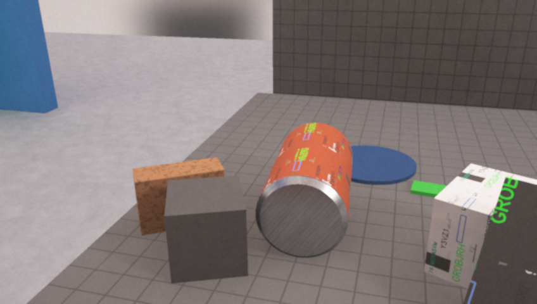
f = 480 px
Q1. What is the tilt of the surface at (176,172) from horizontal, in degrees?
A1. 1

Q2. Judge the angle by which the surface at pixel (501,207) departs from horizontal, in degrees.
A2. 56

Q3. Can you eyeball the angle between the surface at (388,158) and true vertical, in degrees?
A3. 90

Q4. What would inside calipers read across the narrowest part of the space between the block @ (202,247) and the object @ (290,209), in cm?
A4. 1

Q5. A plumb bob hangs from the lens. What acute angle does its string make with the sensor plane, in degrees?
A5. 22

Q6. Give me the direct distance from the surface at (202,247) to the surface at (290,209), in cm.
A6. 7

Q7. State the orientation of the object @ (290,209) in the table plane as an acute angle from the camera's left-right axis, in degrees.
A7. 79

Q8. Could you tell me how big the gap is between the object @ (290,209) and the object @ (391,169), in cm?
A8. 2

